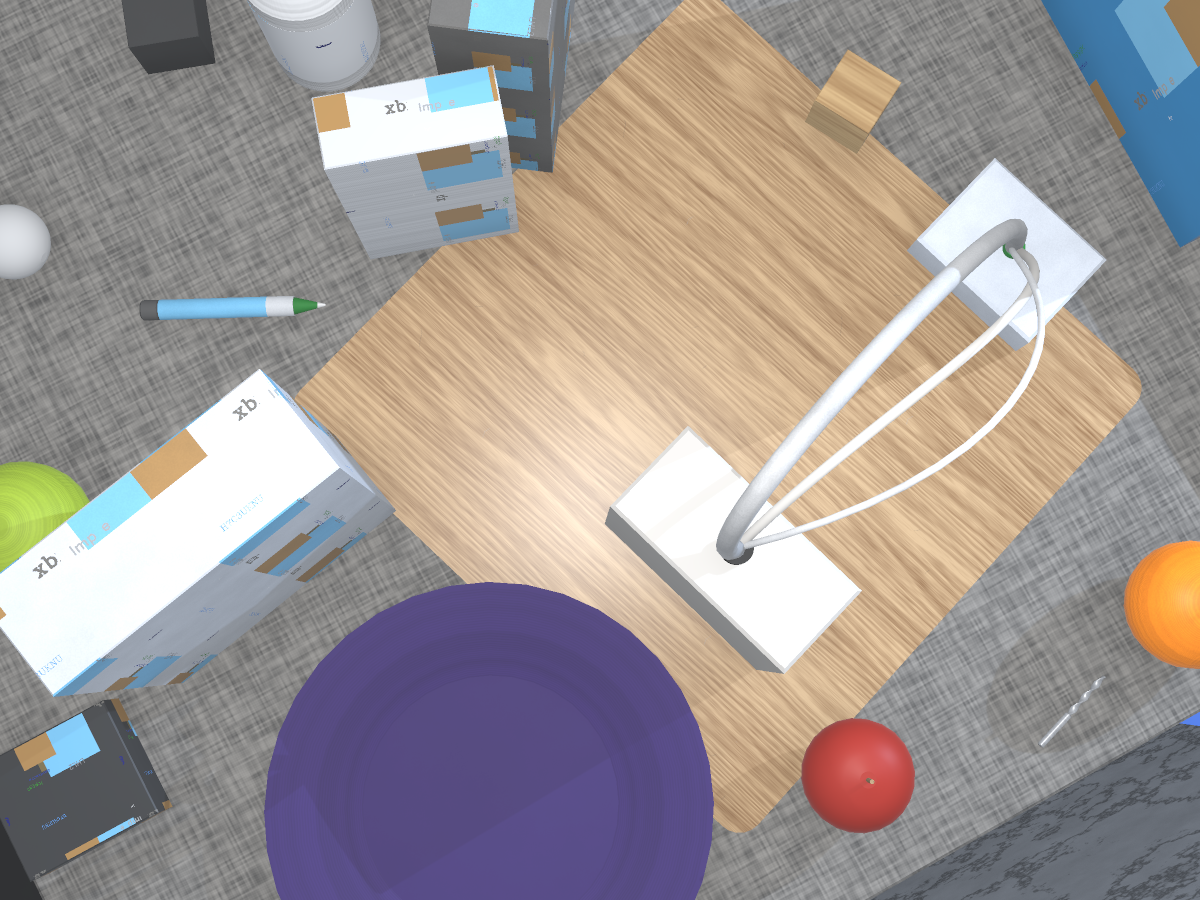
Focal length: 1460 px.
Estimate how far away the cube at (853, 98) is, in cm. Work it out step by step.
Actual size ≈ 4.9 cm
Endpoints: (830, 136), (874, 66)
Size in pixels = sqrt((874 - 830)^2 + (136 - 66)^2) = 83 px
Depth = focal length * actual size / size in pixels = 1460 * 4.9 / 83 = 86.2 cm
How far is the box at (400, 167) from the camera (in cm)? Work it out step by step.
Actual size ≈ 9.2 cm
Endpoints: (330, 180), (508, 148)
Size in pixels = sqrt((508 - 330)^2 + (180 - 148)^2) = 181 px
Depth = focal length * actual size / size in pixels = 1460 * 9.2 / 181 = 74.2 cm
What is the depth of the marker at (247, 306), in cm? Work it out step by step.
Actual size ≈ 11.0 cm
Endpoints: (139, 310), (325, 304)
Size in pixels = sqrt((325 - 139)^2 + (310 - 304)^2) = 186 px
Depth = focal length * actual size / size in pixels = 1460 * 11.0 / 186 = 86.3 cm
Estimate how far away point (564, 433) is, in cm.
88.5
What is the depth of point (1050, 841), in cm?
139.4
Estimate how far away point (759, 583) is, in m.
0.757
